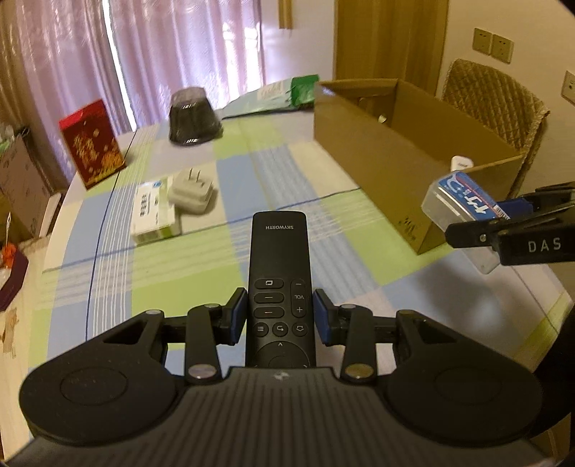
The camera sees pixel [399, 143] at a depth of 289 millimetres.
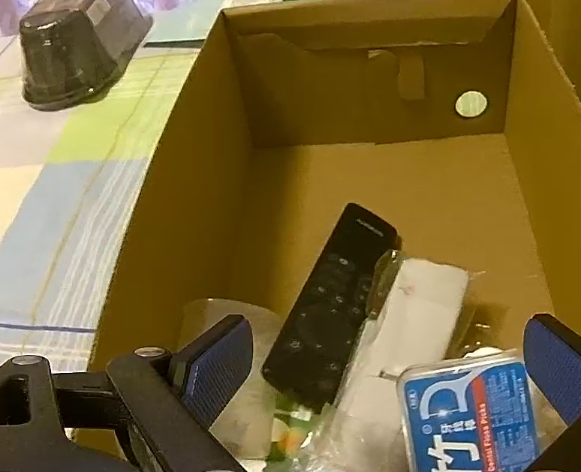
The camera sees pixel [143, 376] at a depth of 89 millimetres.
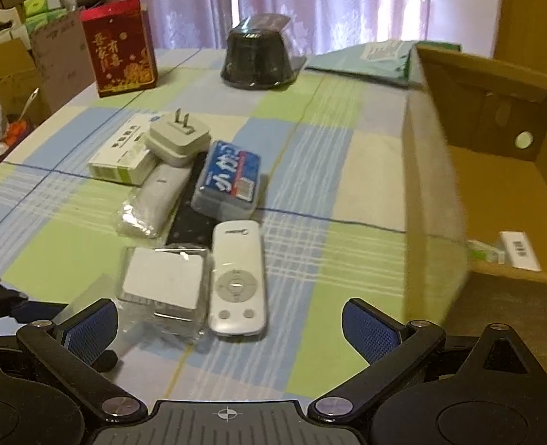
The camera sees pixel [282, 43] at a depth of 537 millimetres.
